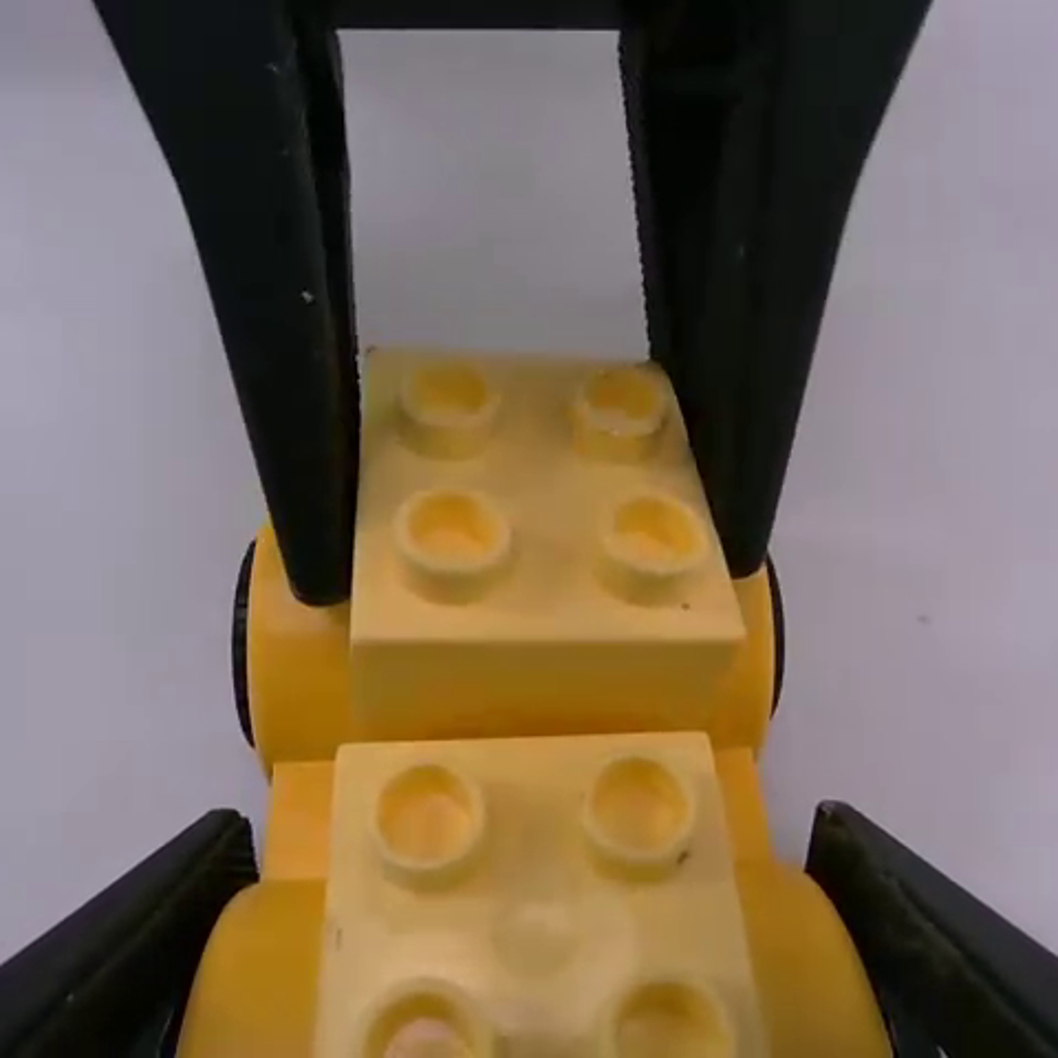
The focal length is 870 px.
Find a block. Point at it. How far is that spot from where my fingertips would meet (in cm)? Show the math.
Where the fingertips would meet: at (529, 856), depth: about 9.5 cm
Block: at (532, 898), depth: about 6.6 cm
Ahead = object depth - fingertip depth = 6.6 - 9.5 = -2.9 cm
Right of the fingertips: about 0.0 cm
Down from the fingertips: about -0.7 cm
Distance = sqrt(ahead^2 + right^2 + down^2) = sqrt((-2.9)^2 + 0.0^2 + (-0.7)^2) = 3.0 cm
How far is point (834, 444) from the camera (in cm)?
15.1
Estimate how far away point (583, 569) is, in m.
0.07
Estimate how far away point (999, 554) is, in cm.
13.8
